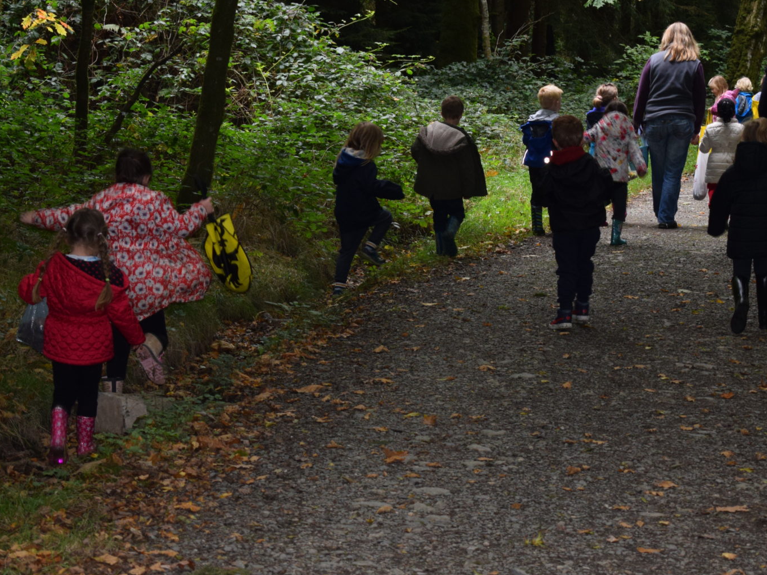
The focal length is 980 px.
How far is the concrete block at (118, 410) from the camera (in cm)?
598.0
